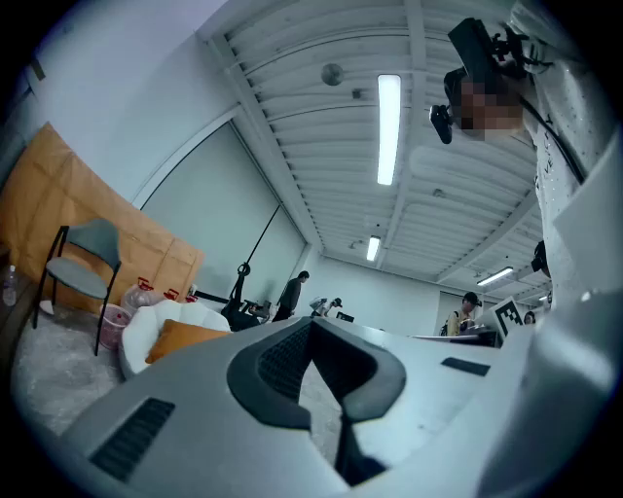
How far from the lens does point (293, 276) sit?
399.1 centimetres

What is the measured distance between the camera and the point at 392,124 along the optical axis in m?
0.985

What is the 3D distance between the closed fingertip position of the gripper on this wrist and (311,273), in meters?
4.633

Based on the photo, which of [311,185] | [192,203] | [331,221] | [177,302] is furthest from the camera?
[331,221]

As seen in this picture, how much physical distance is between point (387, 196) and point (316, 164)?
126.6 cm

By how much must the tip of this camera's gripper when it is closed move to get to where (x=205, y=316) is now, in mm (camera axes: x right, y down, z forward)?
(-875, 520, 895)

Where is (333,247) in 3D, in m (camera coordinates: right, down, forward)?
(0.744, -0.006, 4.737)

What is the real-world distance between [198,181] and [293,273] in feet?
10.367

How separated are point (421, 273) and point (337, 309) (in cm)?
282.4

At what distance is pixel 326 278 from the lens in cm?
462.8

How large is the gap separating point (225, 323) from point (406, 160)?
103.70 inches

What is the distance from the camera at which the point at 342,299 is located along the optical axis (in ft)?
13.788

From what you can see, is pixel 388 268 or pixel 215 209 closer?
pixel 215 209

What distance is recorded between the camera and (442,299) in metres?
3.459

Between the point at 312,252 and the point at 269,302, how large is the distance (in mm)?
1991

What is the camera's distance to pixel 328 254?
4973 millimetres

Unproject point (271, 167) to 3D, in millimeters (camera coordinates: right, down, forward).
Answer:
(-634, -1292, 2160)

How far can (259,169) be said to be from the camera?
7.150ft

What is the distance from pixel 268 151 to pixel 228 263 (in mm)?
1796

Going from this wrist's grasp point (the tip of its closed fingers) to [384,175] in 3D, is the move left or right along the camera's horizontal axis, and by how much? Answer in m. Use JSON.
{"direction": "right", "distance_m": 0.845}

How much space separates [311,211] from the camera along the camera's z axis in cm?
342.0

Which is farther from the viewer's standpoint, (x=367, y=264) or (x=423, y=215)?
(x=367, y=264)

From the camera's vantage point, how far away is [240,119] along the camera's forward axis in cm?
146.2

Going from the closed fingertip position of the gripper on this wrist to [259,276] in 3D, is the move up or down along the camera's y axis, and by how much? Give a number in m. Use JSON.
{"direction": "down", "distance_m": 0.530}

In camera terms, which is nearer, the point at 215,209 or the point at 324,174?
the point at 215,209

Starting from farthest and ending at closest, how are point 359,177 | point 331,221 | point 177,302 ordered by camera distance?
1. point 331,221
2. point 359,177
3. point 177,302

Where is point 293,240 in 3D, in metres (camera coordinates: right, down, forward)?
(-0.435, -0.180, 3.736)
